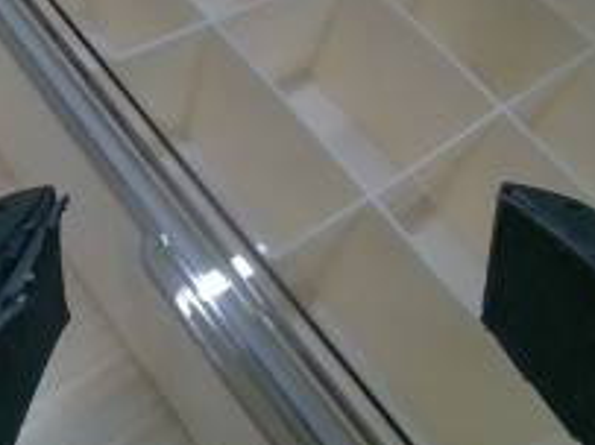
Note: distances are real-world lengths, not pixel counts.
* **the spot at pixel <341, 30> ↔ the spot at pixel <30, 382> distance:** 164 millimeters.
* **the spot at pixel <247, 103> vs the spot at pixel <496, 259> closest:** The spot at pixel <496, 259>.
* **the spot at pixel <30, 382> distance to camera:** 82 millimeters.
